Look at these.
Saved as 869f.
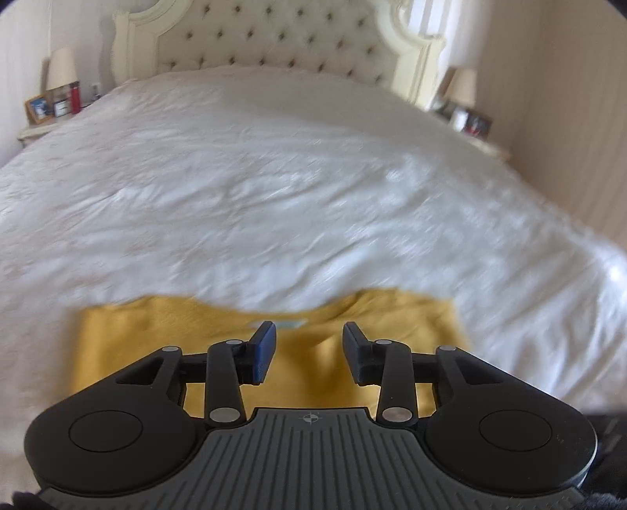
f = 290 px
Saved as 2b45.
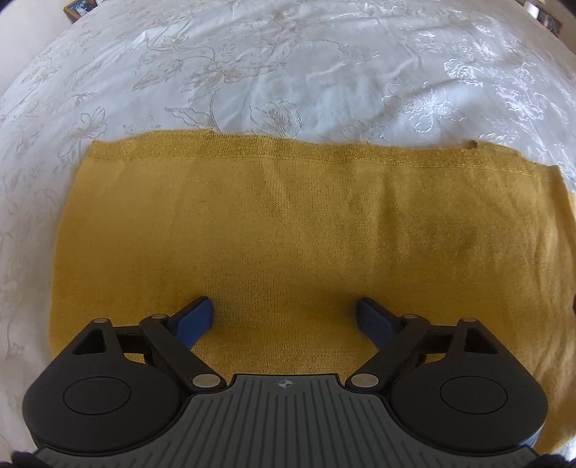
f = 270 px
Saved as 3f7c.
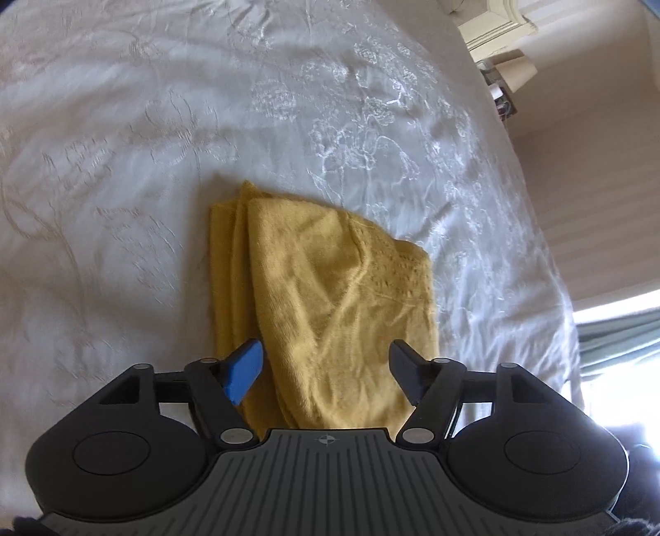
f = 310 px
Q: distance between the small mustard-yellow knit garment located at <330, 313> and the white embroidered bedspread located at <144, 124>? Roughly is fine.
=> 179 millimeters
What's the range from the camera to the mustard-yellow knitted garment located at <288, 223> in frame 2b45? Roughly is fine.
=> 143 millimeters
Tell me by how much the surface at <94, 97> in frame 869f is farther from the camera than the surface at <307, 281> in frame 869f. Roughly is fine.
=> 761 millimeters
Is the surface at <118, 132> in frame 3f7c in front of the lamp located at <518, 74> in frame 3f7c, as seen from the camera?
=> yes
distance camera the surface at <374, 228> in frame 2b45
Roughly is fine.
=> 139 millimeters
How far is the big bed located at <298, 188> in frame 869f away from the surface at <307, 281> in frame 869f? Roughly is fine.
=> 227 millimeters
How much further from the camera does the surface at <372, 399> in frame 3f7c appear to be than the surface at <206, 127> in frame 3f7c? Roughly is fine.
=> 31 millimeters
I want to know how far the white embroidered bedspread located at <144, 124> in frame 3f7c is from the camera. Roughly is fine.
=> 154 millimeters
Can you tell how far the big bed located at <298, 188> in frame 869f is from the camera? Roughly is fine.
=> 517 millimeters
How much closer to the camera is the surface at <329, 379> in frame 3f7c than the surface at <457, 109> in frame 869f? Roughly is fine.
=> 1227 millimeters
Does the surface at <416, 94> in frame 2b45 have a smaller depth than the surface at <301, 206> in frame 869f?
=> yes
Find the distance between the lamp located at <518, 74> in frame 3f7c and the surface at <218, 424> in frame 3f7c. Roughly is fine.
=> 1988 millimeters
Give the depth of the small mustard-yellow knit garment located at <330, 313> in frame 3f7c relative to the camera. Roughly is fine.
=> 207 millimeters
